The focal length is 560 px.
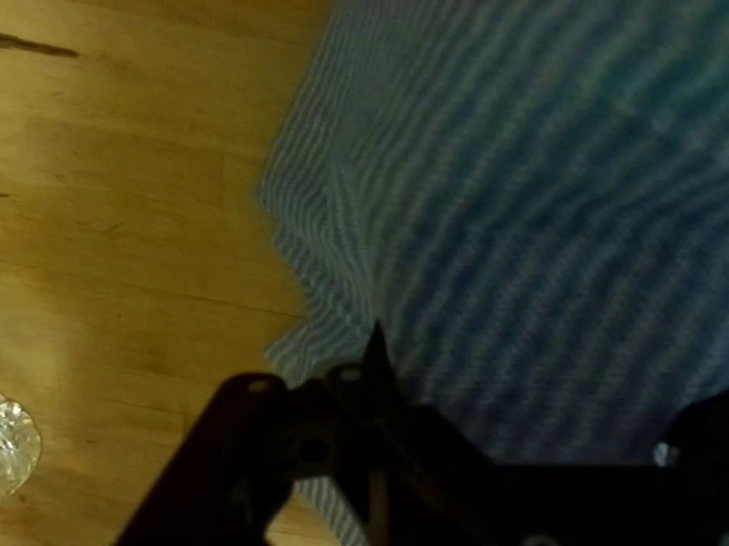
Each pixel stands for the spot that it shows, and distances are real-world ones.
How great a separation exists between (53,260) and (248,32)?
0.14 metres

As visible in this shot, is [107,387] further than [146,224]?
Yes

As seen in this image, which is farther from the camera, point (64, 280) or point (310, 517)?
point (310, 517)

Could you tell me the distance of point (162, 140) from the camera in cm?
23.3

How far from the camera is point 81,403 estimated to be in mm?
298

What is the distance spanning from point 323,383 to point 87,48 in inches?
7.12

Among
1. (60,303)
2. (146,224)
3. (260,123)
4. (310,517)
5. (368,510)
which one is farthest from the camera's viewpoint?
(310,517)

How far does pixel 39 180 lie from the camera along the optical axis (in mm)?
249

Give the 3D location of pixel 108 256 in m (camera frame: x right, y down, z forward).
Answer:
(-0.115, -0.007, 0.259)

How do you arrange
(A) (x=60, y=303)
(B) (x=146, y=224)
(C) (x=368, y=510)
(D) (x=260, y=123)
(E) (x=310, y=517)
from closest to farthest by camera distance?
(C) (x=368, y=510)
(D) (x=260, y=123)
(B) (x=146, y=224)
(A) (x=60, y=303)
(E) (x=310, y=517)

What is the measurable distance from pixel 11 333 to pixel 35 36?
14.3 centimetres

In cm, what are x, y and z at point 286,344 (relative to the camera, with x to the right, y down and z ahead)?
(-3.6, 3.4, 26.2)

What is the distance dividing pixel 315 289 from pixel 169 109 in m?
0.09

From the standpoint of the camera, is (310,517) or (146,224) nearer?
(146,224)

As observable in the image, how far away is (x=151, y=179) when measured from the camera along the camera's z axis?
0.791 feet

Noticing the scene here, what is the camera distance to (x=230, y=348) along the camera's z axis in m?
0.27

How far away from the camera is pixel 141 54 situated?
22.1cm

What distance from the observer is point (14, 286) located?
0.27 meters

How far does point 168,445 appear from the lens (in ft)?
0.99

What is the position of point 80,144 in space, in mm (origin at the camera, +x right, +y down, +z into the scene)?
(-117, -53, 239)

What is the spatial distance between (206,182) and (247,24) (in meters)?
0.07

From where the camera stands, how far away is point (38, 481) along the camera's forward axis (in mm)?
326

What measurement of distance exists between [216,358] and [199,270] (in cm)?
4.6
